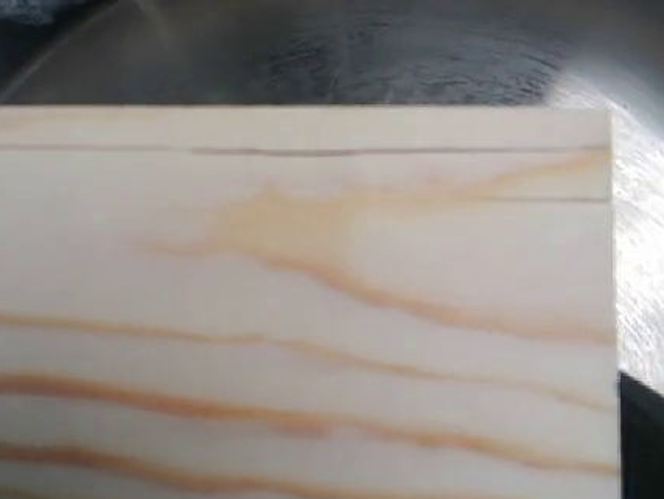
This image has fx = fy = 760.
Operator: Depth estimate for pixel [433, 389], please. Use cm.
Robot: roughly 8.9 cm
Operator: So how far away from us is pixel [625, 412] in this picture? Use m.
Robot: roughly 0.110 m
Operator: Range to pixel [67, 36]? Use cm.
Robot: roughly 20.3 cm
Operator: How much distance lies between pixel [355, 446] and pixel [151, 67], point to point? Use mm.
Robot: roughly 148 mm
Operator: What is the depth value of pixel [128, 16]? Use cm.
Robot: roughly 20.3 cm
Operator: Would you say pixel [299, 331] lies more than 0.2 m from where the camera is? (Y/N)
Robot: N
